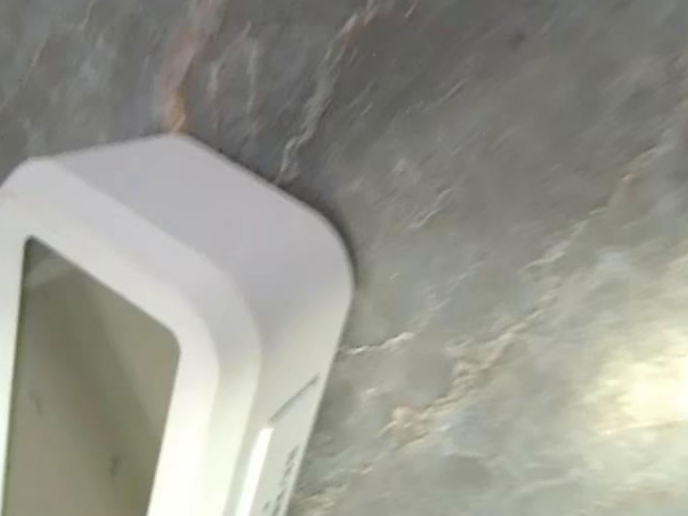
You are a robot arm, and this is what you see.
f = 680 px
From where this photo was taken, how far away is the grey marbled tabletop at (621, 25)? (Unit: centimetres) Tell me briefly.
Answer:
About 12.9 cm.
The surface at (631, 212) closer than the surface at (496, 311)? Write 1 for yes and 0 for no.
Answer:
1
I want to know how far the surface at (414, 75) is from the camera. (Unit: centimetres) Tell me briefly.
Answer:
It's about 15.4 cm away.
